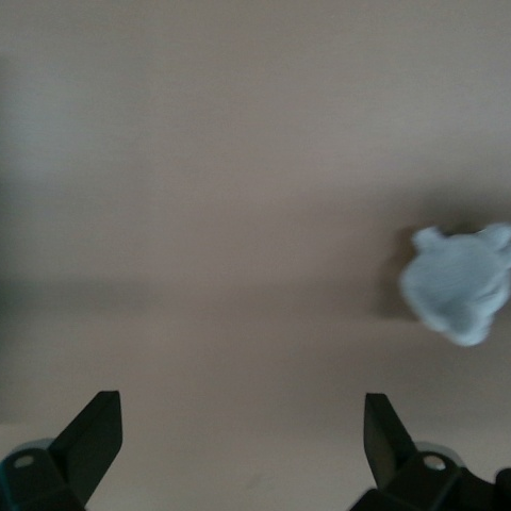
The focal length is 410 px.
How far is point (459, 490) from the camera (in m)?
0.098
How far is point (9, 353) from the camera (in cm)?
37.8
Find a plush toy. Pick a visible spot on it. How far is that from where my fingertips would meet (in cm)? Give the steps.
Where the fingertips would meet: at (242, 416), depth: about 16.4 cm
Plush toy: at (455, 284), depth: about 36.0 cm
Forward = object depth - fingertip depth = 36.0 - 16.4 = 19.6 cm
Right of the fingertips: about 17.4 cm
Down from the fingertips: about -4.1 cm
Distance = sqrt(forward^2 + right^2 + down^2) = sqrt(19.6^2 + 17.4^2 + (-4.1)^2) = 26.5 cm
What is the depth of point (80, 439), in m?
0.119
